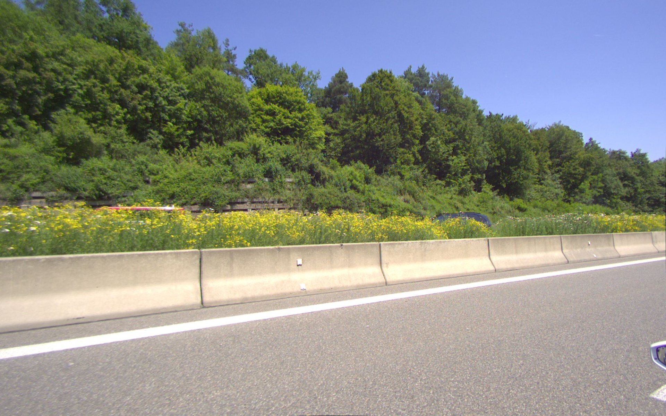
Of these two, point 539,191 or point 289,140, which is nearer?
point 289,140

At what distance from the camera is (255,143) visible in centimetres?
3055

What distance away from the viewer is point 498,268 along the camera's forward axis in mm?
8684

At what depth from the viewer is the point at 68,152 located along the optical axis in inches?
931

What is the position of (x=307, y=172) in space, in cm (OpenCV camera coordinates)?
(-267, -352, 3251)

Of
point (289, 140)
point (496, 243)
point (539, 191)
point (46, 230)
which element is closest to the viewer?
point (46, 230)

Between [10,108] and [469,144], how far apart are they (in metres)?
55.9

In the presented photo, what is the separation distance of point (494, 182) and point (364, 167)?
31.5m

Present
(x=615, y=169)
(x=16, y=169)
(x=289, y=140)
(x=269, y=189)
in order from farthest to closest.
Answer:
(x=615, y=169), (x=289, y=140), (x=269, y=189), (x=16, y=169)

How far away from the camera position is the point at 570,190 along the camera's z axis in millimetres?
70695

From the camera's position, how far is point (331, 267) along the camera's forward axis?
6.45m

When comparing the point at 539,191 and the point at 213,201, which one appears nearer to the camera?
the point at 213,201

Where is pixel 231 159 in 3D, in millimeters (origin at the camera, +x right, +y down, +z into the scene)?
(-8915, -4206, 29330)

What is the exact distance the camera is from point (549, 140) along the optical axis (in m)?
79.5

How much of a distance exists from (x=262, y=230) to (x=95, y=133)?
24.9 metres

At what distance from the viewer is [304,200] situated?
3151 centimetres

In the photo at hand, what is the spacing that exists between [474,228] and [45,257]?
927 cm

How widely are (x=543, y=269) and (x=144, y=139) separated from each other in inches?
1271

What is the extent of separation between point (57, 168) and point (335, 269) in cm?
2530

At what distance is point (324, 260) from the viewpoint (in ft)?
21.0

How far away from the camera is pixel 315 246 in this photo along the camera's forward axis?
634cm

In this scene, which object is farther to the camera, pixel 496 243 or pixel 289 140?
pixel 289 140

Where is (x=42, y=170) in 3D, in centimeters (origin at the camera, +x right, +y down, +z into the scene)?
(-1921, -255, 2239)
